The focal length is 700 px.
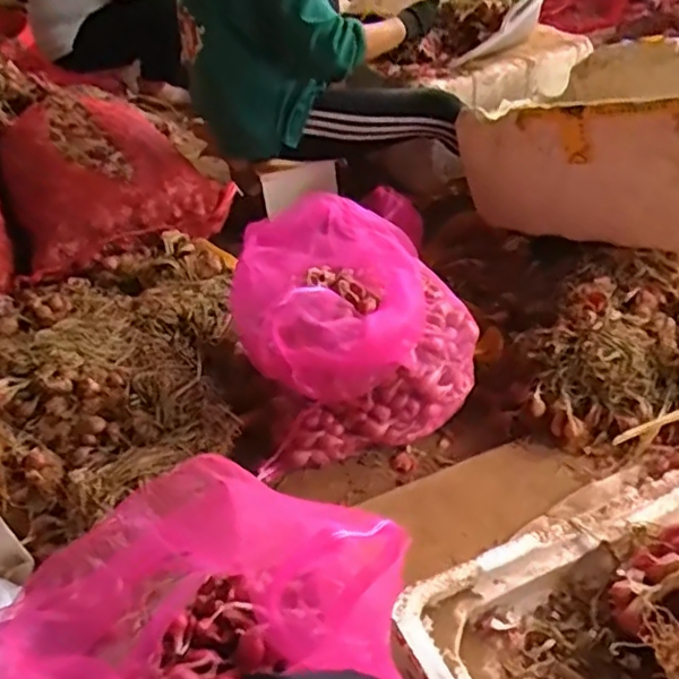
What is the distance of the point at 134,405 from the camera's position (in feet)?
3.459

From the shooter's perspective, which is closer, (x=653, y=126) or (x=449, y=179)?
(x=653, y=126)

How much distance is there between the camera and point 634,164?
4.121 feet

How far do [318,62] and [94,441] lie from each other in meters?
0.877

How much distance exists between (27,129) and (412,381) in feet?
4.255

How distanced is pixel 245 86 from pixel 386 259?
2.452 ft

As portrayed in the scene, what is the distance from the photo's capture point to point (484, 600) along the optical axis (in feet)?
1.461

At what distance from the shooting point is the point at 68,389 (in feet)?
3.414

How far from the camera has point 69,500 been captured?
3.091 ft

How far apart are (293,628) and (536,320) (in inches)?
31.88

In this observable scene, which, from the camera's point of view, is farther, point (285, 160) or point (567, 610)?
point (285, 160)

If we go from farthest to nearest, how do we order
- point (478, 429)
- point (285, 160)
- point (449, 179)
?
point (449, 179), point (285, 160), point (478, 429)

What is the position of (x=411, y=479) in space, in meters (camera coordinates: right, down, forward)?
(0.112, 0.218, 1.090)

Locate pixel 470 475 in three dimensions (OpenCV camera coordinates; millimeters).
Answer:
(195, 204, 1045)

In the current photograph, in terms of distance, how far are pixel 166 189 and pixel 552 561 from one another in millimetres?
1158

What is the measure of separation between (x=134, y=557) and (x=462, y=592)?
41.4cm

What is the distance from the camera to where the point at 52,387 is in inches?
40.74

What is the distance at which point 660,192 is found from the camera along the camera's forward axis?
49.14 inches

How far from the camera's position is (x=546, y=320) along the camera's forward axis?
1294mm

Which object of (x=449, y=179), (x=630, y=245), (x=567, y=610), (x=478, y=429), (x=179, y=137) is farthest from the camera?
(x=179, y=137)

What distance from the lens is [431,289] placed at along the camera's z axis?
1133 mm

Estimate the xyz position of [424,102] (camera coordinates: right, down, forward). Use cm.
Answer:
(18.6, -51.6, 152.1)
